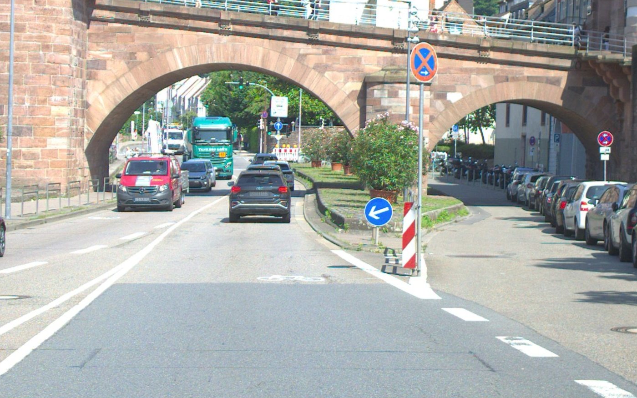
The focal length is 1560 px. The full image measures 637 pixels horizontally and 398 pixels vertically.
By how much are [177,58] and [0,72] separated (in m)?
8.25

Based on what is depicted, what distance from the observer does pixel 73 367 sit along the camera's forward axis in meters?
12.2

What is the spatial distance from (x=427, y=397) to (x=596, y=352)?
135 inches

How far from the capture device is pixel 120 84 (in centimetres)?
6516

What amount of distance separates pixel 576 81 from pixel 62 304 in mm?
48991

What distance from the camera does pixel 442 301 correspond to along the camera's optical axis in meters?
18.9

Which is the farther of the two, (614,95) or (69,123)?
(614,95)

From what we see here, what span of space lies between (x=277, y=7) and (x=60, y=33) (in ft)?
31.5

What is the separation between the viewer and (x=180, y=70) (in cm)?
6508

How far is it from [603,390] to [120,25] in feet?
182

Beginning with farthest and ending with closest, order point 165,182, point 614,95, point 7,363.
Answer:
point 614,95 > point 165,182 > point 7,363

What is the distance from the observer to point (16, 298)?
18.9m

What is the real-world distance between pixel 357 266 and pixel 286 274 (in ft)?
8.39

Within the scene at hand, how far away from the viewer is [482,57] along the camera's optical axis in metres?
64.8

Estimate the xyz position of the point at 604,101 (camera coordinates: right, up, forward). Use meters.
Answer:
(11.77, 4.02, 64.69)

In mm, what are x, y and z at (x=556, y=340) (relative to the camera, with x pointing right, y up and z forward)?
(2223, -1308, 14641)

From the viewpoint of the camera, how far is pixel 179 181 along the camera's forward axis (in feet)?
175

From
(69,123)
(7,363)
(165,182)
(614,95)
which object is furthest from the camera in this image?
(614,95)

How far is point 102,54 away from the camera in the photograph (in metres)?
65.0

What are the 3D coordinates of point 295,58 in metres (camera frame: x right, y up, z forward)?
(-0.97, 5.80, 64.94)

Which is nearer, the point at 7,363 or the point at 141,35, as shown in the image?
the point at 7,363

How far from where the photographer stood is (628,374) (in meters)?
12.3
